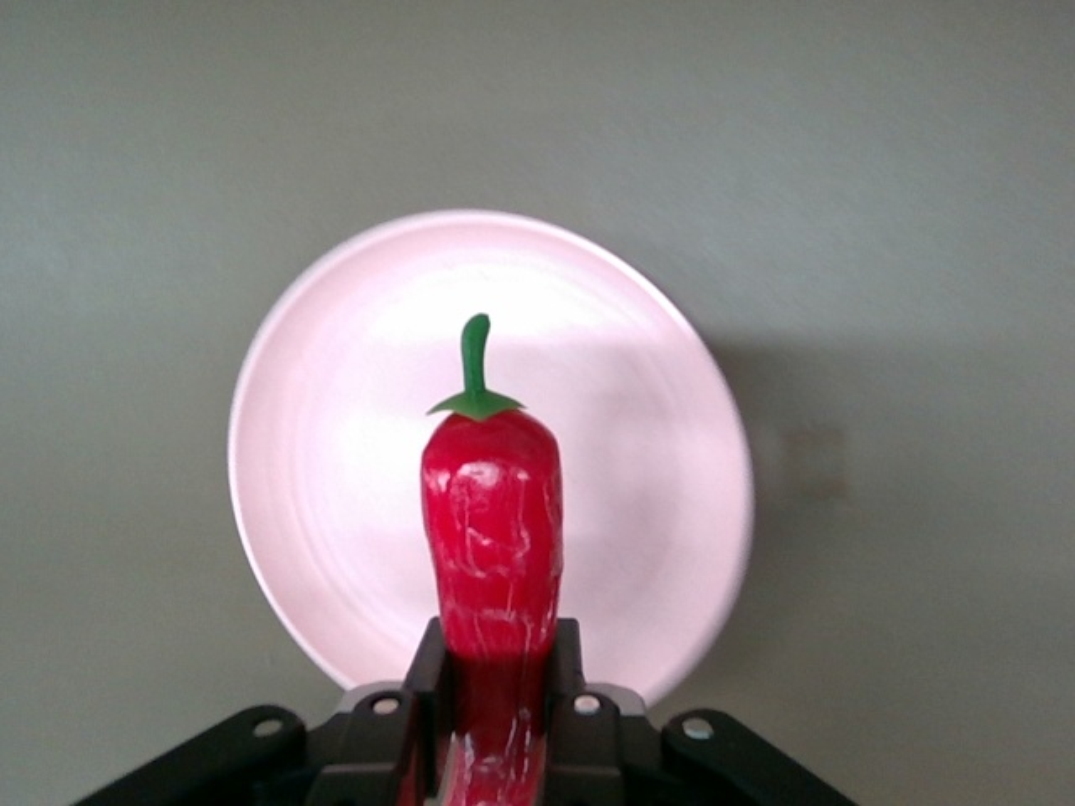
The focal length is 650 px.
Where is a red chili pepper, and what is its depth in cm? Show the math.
Location: (491, 460)
Endpoints: (434, 560), (561, 560)
Apparent size = 561 − 434 = 127 px
Actual size ≈ 2.6 cm
Depth = focal length × actual size ÷ apparent size = 650 × 2.6 ÷ 127 = 13.3 cm
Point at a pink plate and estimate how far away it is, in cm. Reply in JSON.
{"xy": [353, 353], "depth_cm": 25.2}
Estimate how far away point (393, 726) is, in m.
0.111
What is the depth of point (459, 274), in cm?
23.8
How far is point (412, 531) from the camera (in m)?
0.261
